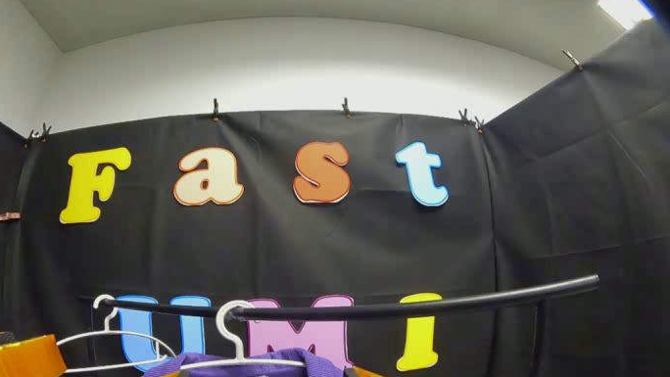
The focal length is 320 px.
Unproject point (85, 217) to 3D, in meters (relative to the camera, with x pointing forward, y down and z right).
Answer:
(0.794, 0.086, -0.814)

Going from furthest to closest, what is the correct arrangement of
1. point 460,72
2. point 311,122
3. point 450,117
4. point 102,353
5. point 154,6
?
point 460,72, point 154,6, point 450,117, point 311,122, point 102,353

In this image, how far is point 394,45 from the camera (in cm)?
191.5

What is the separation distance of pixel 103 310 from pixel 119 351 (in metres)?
0.264

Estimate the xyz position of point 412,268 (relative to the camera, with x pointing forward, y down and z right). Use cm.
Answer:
(95.0, 27.8, 25.6)

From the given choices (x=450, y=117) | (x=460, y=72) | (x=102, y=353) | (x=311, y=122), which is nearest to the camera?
(x=102, y=353)

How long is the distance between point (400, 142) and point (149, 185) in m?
0.910

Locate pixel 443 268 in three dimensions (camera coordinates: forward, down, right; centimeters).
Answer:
(97.5, 28.5, 37.1)

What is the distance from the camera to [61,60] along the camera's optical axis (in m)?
1.449

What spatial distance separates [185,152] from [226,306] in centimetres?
78.8

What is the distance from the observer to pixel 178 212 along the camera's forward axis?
874 mm

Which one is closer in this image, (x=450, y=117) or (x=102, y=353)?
(x=102, y=353)

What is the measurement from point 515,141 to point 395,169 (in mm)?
561

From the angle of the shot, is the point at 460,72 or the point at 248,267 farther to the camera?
the point at 460,72

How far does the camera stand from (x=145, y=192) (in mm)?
880

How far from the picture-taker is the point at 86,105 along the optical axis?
130.8 cm

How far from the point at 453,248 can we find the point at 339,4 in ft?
6.135

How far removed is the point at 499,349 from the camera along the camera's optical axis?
874mm

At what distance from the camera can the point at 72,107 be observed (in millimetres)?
1289

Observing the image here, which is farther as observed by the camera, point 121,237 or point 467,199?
point 467,199

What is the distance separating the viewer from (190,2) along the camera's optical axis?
5.088 ft

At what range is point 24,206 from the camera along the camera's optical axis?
2.435ft

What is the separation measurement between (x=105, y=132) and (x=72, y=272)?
0.611 m
